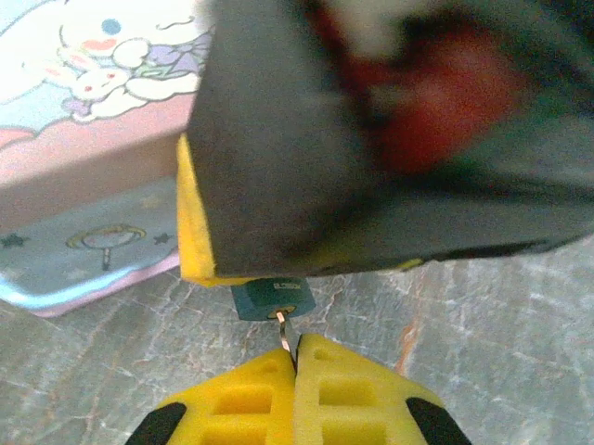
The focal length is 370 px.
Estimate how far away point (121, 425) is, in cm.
12.1
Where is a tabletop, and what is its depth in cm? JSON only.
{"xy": [483, 315], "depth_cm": 14.3}
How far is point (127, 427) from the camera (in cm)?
12.0
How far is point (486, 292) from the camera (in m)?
0.148
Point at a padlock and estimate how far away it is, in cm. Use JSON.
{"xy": [270, 298], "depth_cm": 9.2}
